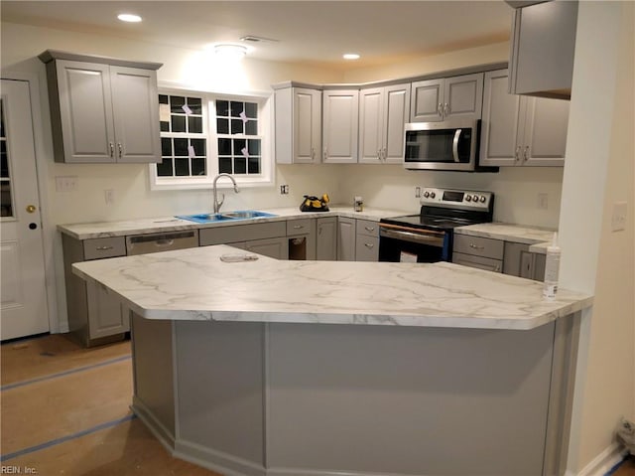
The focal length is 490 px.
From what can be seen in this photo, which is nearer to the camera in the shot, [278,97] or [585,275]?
[585,275]

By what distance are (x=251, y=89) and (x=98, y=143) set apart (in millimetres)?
1691

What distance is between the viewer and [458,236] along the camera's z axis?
12.9 ft

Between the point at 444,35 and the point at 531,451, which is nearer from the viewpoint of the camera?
the point at 531,451

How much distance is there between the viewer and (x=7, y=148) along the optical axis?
3.67 metres

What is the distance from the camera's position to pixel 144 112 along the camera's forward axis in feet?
13.0

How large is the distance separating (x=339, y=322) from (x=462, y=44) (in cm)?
339

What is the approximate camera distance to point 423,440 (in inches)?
79.2

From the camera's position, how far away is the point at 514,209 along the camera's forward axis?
4176mm

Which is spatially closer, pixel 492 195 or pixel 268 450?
pixel 268 450

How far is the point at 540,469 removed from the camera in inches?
81.5

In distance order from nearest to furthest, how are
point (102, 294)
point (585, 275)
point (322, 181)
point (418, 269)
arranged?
point (585, 275)
point (418, 269)
point (102, 294)
point (322, 181)

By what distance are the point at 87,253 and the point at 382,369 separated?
2551 mm

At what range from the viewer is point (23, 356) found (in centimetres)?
357

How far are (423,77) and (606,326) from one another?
2902mm

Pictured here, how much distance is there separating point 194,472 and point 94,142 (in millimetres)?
2626

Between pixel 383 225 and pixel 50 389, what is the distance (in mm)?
2914

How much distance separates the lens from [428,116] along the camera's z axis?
438 centimetres

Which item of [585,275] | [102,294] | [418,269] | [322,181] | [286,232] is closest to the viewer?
[585,275]

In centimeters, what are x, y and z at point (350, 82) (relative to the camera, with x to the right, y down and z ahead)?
(37, -174, 549)

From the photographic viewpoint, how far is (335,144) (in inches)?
201

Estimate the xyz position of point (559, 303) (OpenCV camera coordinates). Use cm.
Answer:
(92, 25, 187)

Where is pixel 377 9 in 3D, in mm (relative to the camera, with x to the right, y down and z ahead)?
(397, -1510, 3236)
